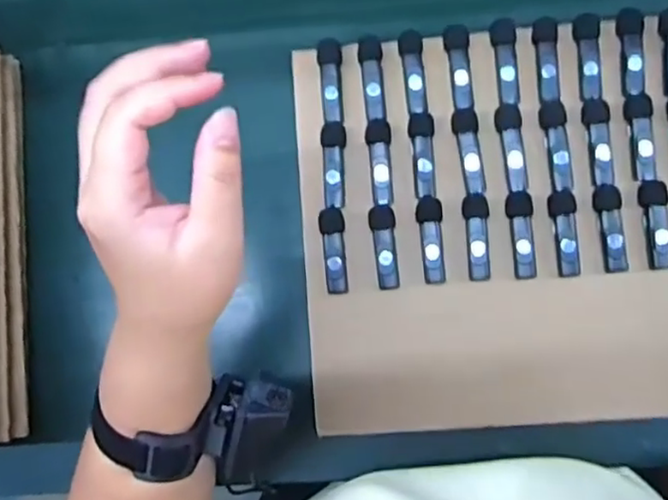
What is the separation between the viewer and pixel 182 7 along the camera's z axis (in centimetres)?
55.6

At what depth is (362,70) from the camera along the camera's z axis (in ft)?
1.665

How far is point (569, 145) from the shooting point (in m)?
0.490

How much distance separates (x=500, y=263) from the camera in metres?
0.487

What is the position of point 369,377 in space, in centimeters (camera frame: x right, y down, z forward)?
(2.7, 9.6, 49.6)

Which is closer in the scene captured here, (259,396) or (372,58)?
(259,396)

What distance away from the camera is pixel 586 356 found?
19.51 inches

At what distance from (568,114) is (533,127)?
0.028 m

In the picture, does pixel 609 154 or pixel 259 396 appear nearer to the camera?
pixel 259 396

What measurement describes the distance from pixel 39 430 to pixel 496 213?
389 mm

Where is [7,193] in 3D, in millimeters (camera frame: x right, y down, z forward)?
(-251, -44, 507)

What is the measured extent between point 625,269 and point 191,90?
0.351 metres

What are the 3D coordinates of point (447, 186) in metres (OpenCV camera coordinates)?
(0.085, -0.048, 0.496)

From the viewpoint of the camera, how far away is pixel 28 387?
51.1 centimetres

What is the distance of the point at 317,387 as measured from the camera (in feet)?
1.620

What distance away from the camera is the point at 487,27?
1.652 feet

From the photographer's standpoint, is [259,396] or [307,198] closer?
[259,396]

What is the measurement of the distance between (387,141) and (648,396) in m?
0.268

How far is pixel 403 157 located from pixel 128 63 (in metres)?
0.262

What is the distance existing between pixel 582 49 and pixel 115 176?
1.251ft

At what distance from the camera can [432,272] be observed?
0.490m
